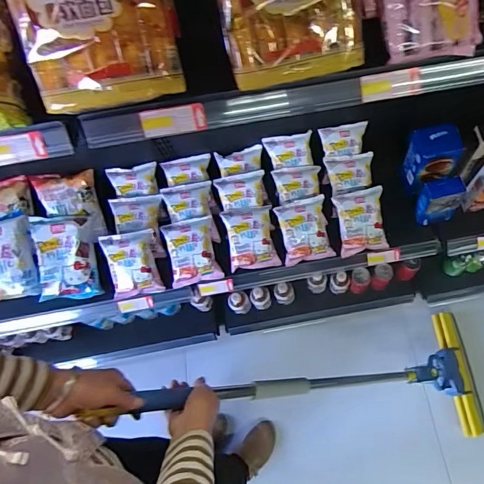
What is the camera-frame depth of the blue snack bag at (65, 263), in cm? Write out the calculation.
Opposite edges: (59, 216), (72, 299)
Physical span across the line of sight ≈ 21.8 cm
Apparent span = √((72 − 59)² + (299 − 216)²) = 84 px
Focal length ≈ 390 px
Distance from the camera = focal length × physical span ÷ apparent span = 390 × 21.8 ÷ 84 = 101.2 cm
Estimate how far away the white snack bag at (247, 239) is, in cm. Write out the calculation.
Opposite edges: (245, 209), (257, 269)
Physical span across the line of sight ≈ 16.3 cm
Apparent span = √((257 − 245)² + (269 − 209)²) = 61 px
Distance from the camera = focal length × physical span ÷ apparent span = 390 × 16.3 ÷ 61 = 104.2 cm
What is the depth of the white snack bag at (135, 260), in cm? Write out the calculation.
Opposite edges: (123, 234), (138, 297)
Physical span across the line of sight ≈ 16.8 cm
Apparent span = √((138 − 123)² + (297 − 234)²) = 65 px
Distance from the camera = focal length × physical span ÷ apparent span = 390 × 16.8 ÷ 65 = 100.8 cm
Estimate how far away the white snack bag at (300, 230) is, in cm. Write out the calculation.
Opposite edges: (298, 199), (311, 261)
Physical span across the line of sight ≈ 16.7 cm
Apparent span = √((311 − 298)² + (261 − 199)²) = 63 px
Distance from the camera = focal length × physical span ÷ apparent span = 390 × 16.7 ÷ 63 = 103.4 cm
